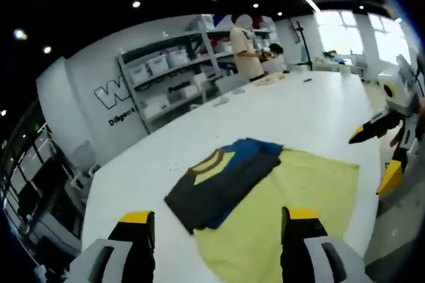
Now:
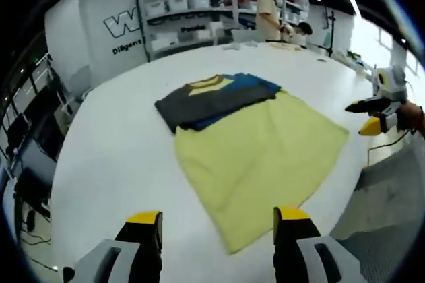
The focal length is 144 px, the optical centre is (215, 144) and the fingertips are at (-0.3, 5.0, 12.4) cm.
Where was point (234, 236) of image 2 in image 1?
out of view
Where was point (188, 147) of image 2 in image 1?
[211, 248]
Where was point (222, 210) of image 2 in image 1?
out of view
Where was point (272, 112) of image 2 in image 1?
[281, 182]
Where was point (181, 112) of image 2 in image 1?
[194, 210]
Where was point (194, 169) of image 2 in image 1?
[223, 269]
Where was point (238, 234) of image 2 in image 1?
out of view
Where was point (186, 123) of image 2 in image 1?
[202, 223]
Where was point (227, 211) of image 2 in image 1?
out of view
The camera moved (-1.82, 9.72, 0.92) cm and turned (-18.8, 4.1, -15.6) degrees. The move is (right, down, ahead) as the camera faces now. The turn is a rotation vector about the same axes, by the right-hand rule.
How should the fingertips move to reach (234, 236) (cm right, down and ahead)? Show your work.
Match in image 1: out of view, so can't triangulate
Depth ≈ 15.0 cm
Right of the camera ≈ 2.3 cm
Down from the camera ≈ 11.3 cm
Offset = (right, down, depth) - fingertips = (2.3, 11.3, 15.0) - (-0.3, 5.0, 12.4) = (2.6, 6.3, 2.6) cm
Would closing now pinch that exact spot? no
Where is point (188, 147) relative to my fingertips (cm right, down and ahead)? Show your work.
Match in image 1: (211, 248)
Lens distortion: too large to triangulate
Depth ≈ 25.2 cm
Right of the camera = (x - centre x) * depth / focal length = (188 - 215) * 25.2 / 144 = -4.7 cm
Down from the camera = (y - centre y) * depth / focal length = (147 - 144) * 25.2 / 144 = 0.5 cm
Offset = (right, down, depth) - fingertips = (-4.7, 0.5, 25.2) - (-0.3, 5.0, 12.4) = (-4.4, -4.5, 12.8) cm
Would closing now pinch that exact spot? no
